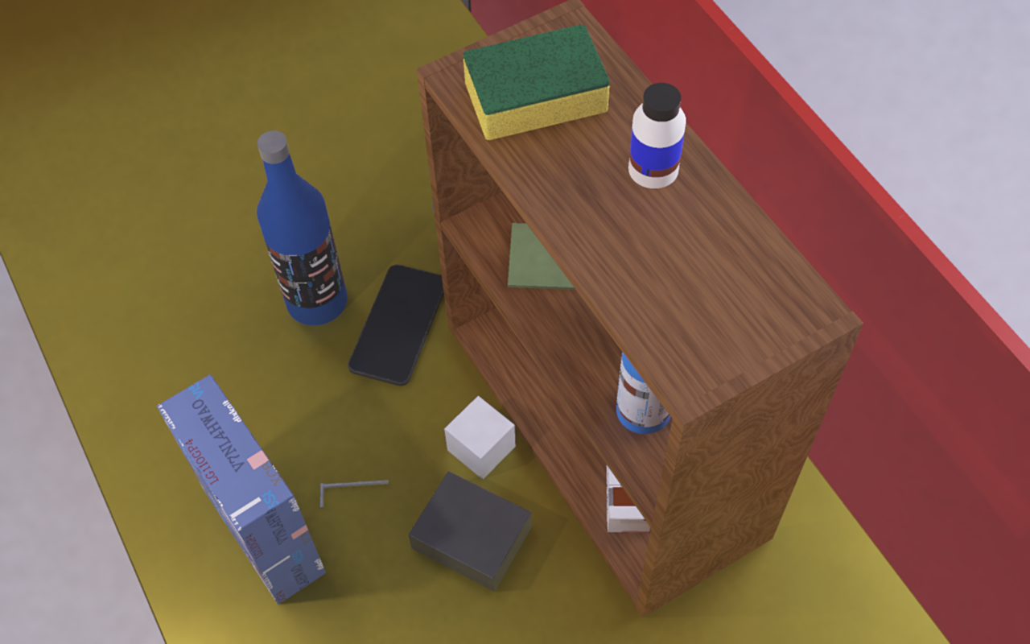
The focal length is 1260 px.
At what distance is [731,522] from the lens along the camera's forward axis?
122.9 cm

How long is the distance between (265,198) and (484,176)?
245 millimetres

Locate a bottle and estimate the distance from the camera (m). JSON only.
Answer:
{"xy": [298, 237], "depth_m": 1.373}

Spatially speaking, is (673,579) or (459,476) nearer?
(673,579)

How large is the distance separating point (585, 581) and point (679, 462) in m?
0.389

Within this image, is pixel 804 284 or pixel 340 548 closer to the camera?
pixel 804 284

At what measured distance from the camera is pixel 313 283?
145.2 centimetres

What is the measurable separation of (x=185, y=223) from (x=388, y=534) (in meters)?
0.511

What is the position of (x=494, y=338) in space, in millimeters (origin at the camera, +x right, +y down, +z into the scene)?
(-24, 20, 1498)

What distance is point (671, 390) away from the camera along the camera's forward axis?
96.0 centimetres

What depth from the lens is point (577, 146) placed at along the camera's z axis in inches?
42.77

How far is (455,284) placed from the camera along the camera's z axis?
1.429 meters

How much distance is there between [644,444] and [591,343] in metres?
0.121

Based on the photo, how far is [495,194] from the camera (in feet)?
4.374

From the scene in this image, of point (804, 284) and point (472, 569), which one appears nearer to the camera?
point (804, 284)

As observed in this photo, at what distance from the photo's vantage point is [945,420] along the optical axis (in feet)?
5.126

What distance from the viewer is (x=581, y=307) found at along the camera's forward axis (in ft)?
4.133

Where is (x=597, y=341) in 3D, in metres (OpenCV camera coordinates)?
(0.081, 0.019, 1.238)
